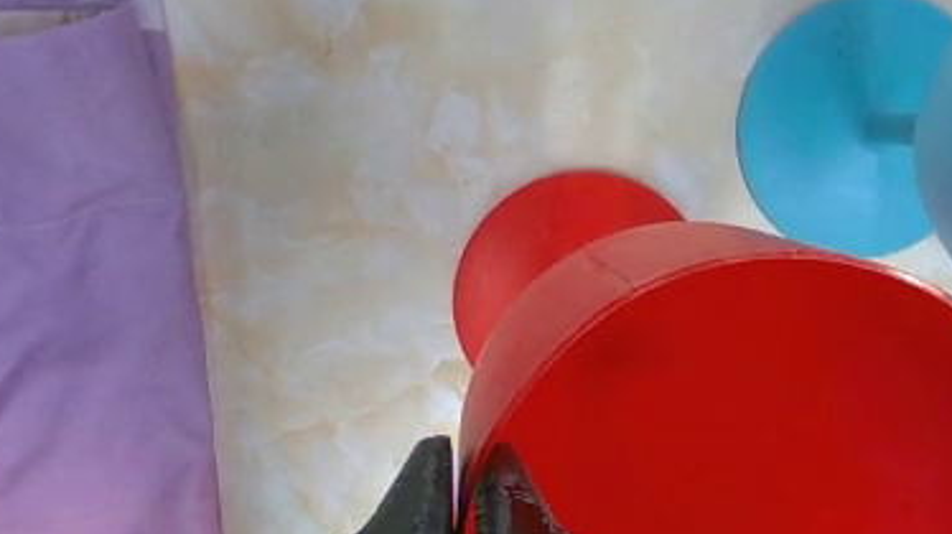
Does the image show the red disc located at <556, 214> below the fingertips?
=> no
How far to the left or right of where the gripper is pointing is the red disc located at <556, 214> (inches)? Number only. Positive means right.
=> +0.9
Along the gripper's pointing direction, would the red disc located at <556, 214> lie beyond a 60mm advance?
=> yes
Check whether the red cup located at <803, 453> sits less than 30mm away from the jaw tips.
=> no
